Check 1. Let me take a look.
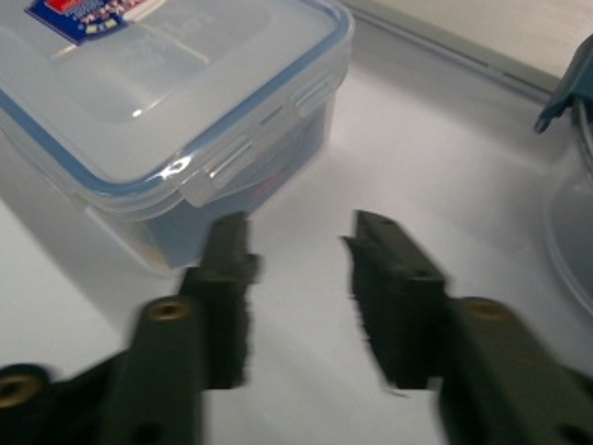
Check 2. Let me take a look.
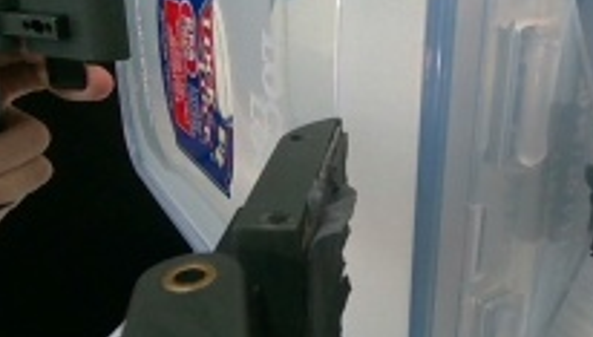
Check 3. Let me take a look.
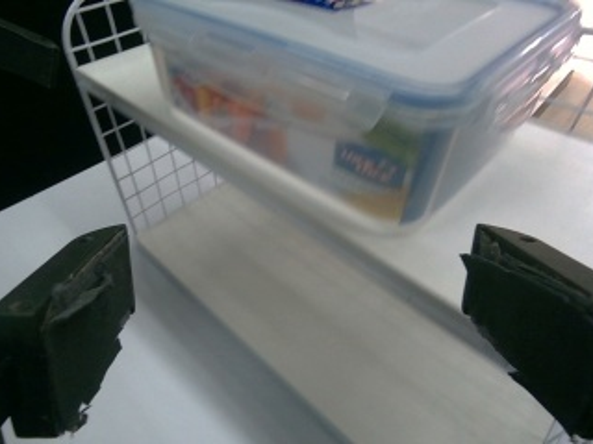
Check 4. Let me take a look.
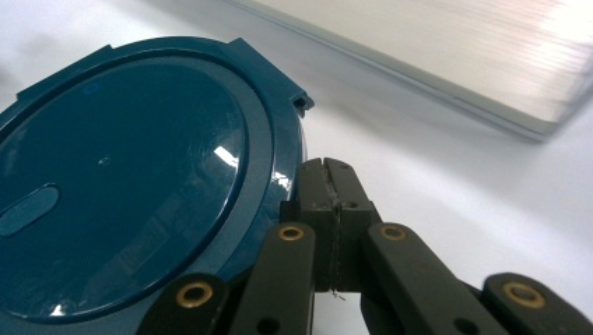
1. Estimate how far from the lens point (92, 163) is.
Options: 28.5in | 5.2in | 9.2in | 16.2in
5.2in
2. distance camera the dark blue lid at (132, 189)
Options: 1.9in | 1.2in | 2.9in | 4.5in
4.5in
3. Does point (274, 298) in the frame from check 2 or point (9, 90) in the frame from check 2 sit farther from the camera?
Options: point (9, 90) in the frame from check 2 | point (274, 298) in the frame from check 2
point (9, 90) in the frame from check 2
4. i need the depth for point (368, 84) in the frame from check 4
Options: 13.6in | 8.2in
8.2in
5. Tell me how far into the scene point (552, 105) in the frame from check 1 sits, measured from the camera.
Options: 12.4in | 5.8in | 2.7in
5.8in
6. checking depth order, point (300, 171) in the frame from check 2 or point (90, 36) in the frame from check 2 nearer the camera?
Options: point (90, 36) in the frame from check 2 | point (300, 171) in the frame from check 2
point (300, 171) in the frame from check 2
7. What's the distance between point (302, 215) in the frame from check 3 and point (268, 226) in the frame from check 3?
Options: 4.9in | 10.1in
10.1in
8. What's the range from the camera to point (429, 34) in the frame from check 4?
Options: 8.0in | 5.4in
8.0in
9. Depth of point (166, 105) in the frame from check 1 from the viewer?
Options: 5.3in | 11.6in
5.3in
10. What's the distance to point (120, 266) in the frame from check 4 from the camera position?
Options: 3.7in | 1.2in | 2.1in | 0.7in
3.7in
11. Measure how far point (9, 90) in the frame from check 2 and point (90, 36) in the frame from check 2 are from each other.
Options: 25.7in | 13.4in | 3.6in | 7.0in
3.6in
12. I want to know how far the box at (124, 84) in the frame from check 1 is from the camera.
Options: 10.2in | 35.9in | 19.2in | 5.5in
5.5in
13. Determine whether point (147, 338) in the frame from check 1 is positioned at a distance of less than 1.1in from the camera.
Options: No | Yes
No
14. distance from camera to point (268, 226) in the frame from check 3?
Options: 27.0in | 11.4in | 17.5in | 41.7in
17.5in
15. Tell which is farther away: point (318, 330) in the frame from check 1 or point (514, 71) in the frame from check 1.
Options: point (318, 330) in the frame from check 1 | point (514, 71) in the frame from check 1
point (514, 71) in the frame from check 1
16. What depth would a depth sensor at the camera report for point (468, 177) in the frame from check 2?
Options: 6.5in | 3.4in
3.4in
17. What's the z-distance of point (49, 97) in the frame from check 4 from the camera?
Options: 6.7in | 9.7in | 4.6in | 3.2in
6.7in
